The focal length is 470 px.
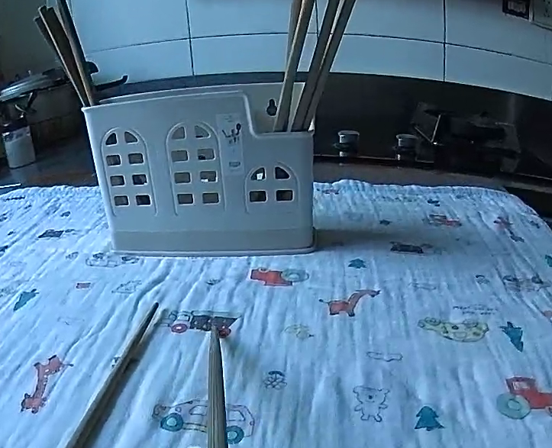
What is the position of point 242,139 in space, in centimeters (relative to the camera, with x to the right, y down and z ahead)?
(-2.5, -6.9, 37.7)

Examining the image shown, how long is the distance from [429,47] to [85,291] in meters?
1.098

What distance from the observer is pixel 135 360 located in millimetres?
271

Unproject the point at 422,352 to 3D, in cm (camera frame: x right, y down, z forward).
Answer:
(9.3, 7.6, 27.6)

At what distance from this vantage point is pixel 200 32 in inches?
46.31

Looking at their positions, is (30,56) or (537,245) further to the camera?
(30,56)

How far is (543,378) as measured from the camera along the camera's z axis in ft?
0.822

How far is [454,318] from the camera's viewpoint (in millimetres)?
312

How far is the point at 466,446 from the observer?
20.5 cm

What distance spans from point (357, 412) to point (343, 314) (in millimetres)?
92

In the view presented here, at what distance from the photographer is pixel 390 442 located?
0.685 feet

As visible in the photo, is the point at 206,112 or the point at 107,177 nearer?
the point at 206,112

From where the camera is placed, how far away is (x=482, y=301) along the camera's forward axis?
1.105ft

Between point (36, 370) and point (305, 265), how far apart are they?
0.225m

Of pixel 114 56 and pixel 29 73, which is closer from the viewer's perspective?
pixel 29 73

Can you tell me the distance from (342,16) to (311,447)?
26.9cm

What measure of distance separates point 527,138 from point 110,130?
1112 millimetres

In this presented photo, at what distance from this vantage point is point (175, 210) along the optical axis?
1.323 feet

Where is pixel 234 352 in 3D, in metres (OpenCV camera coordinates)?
(-0.025, 0.078, 0.277)

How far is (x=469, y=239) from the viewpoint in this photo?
0.453 metres

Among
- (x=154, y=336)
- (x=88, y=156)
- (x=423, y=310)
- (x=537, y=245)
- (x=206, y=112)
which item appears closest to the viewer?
(x=154, y=336)

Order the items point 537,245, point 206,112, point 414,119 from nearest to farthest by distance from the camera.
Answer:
point 206,112 < point 537,245 < point 414,119

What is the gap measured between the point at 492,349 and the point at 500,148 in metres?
0.745
